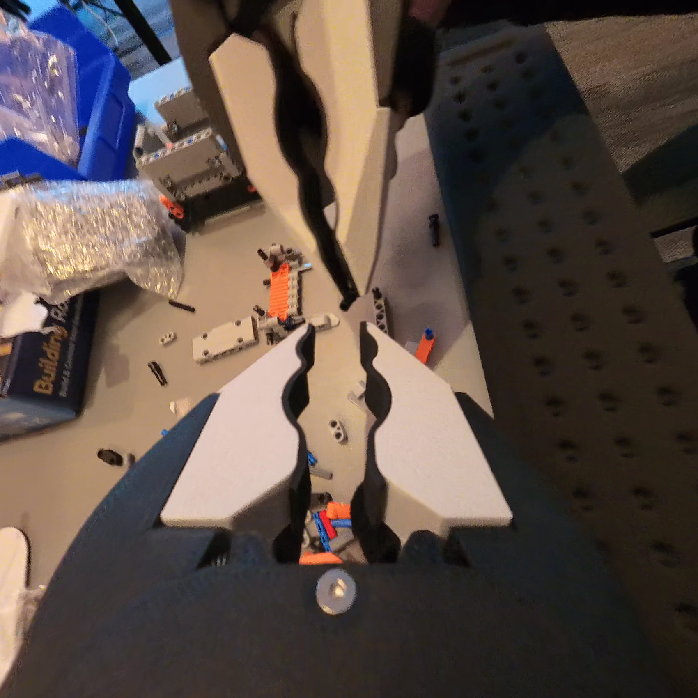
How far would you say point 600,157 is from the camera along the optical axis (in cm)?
21.3

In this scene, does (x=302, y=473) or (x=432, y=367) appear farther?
(x=432, y=367)

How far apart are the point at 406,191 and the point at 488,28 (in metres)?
0.158

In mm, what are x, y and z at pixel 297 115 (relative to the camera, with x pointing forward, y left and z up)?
(135, 21, 93)

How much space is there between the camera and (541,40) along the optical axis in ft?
0.856

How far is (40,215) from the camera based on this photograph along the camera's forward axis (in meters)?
0.266

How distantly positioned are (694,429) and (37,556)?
17.09 inches

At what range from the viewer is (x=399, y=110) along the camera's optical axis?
4.54 inches

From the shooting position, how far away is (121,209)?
290 millimetres

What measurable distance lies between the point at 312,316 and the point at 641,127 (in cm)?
134.0

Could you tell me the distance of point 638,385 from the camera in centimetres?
16.3

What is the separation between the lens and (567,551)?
2.27 inches

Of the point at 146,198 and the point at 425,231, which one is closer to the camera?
the point at 425,231

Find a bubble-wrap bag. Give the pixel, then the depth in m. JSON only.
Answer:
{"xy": [86, 231], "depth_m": 0.275}

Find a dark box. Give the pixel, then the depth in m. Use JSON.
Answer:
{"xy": [30, 372], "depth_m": 0.255}

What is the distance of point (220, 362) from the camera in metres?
0.264

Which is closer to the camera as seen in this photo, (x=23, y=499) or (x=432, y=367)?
(x=432, y=367)

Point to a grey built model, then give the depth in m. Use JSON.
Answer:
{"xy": [188, 159], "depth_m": 0.265}

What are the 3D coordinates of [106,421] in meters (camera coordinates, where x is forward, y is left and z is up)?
(0.277, 0.211, -0.063)

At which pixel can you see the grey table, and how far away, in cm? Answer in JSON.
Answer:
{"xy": [73, 479], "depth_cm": 26.5}

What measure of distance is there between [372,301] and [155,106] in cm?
25.7

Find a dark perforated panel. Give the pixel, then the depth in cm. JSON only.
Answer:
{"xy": [564, 308], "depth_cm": 18.6}

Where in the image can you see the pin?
(345,303)
